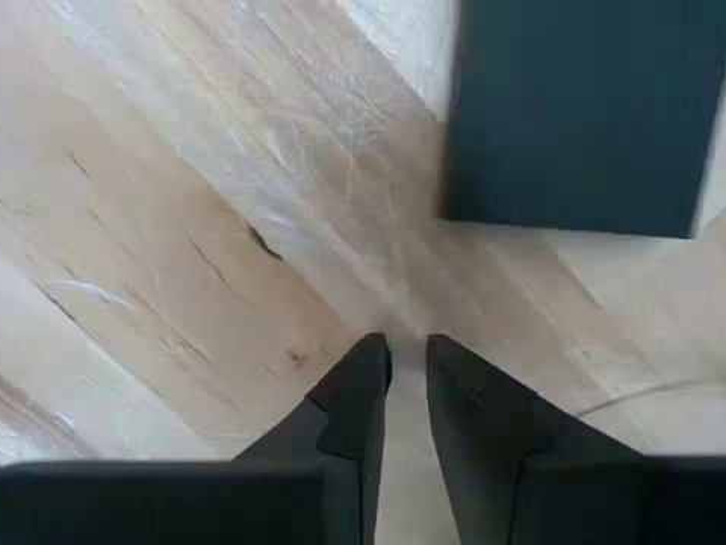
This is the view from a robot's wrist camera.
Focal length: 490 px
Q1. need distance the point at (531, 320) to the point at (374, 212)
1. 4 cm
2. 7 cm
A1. 1.

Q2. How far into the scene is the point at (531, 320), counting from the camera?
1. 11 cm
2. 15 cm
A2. 1.

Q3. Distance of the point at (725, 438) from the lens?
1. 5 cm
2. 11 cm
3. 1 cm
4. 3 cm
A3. 2.

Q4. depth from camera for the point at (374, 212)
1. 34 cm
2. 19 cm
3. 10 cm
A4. 3.

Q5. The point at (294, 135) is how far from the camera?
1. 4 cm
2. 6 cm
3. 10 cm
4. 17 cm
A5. 3.

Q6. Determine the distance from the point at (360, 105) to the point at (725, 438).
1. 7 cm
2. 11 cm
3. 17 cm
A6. 2.

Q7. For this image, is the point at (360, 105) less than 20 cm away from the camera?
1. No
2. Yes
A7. 2.

